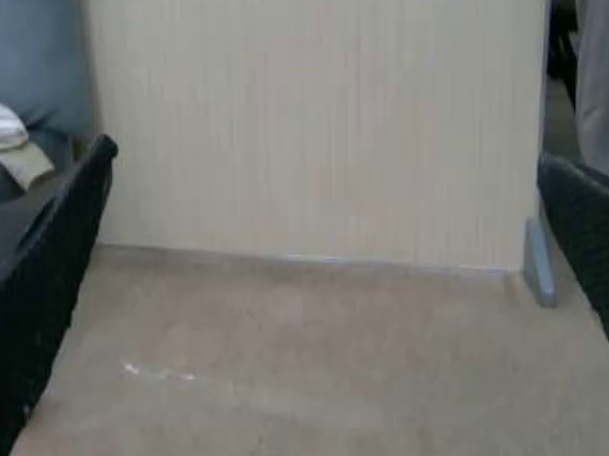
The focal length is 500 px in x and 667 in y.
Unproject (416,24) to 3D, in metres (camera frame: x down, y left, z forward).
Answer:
(-0.335, -0.243, 1.079)

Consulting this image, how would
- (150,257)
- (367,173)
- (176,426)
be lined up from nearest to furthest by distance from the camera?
1. (176,426)
2. (367,173)
3. (150,257)

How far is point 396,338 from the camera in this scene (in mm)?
991

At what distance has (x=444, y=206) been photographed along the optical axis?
1.169 meters

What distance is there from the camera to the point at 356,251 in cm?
123.8

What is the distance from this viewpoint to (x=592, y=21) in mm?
907

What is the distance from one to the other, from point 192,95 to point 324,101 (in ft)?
1.072

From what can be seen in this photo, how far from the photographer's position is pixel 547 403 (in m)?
0.830

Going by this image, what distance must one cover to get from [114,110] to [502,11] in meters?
0.938

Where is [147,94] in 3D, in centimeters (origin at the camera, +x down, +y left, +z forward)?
(-25.1, 39.3, 123.1)

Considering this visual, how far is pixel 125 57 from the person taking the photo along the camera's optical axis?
1217 mm

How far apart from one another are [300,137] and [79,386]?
0.615 meters

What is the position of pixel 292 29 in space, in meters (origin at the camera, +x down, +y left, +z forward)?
(-0.343, 0.029, 1.127)

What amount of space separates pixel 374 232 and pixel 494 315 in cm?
30.6

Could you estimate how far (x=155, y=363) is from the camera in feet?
3.115

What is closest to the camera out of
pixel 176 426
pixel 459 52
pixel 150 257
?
pixel 176 426

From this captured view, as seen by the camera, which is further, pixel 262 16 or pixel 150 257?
pixel 150 257

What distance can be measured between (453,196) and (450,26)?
0.948 ft

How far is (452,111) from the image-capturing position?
43.81 inches

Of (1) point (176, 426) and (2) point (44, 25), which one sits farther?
(2) point (44, 25)

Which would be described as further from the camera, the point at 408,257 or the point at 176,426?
the point at 408,257

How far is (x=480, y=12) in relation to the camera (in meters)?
1.051

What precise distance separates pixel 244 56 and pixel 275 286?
412 millimetres
